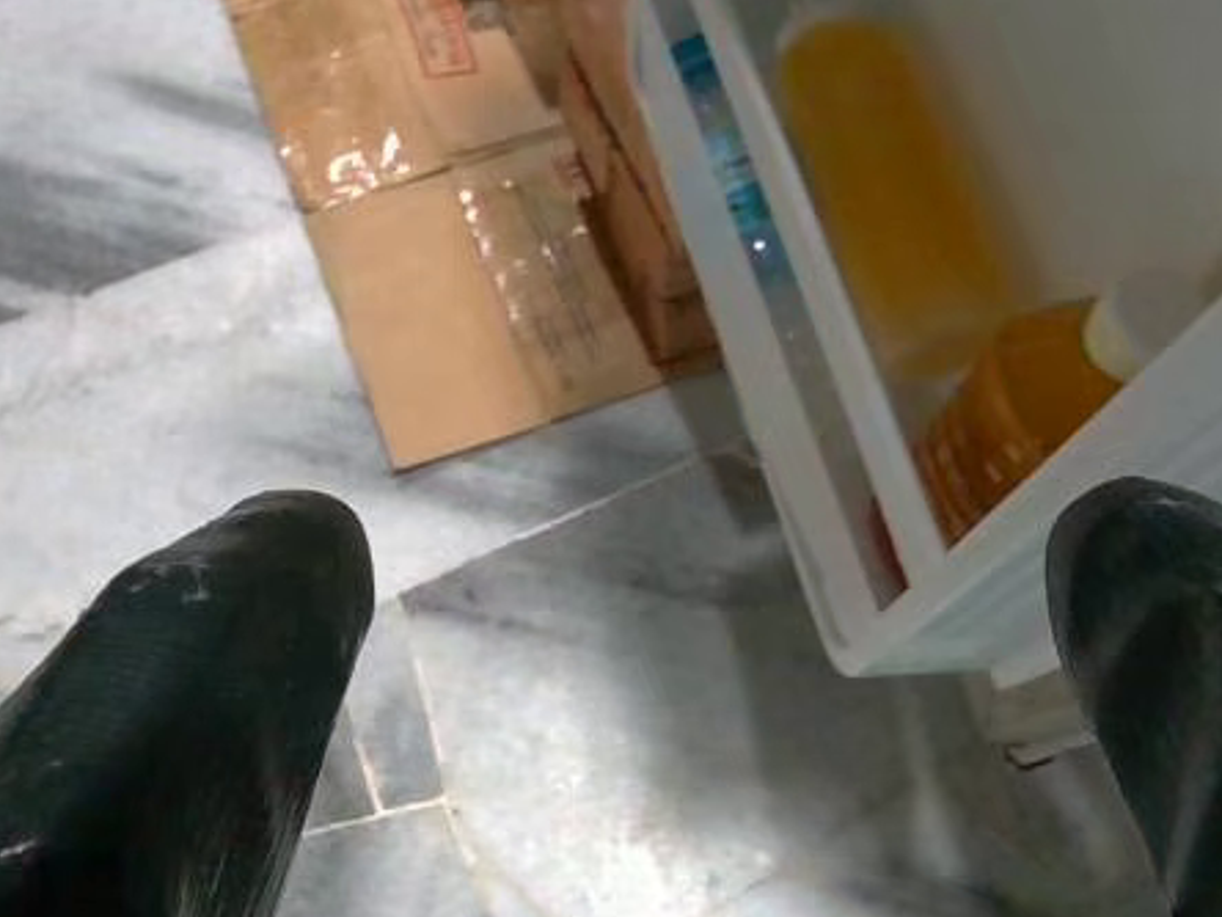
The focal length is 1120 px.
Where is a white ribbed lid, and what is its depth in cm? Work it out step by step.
Pixel: (1149, 307)
Edge pixels: (1094, 362), (1179, 276)
Apparent size = √((1179 - 1094)² + (362 - 276)²) = 121 px
Actual size ≈ 3.1 cm
Depth = focal length × actual size / apparent size = 1120 × 3.1 / 121 = 28.7 cm
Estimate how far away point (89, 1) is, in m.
0.922
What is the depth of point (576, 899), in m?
0.678
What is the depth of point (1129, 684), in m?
0.086
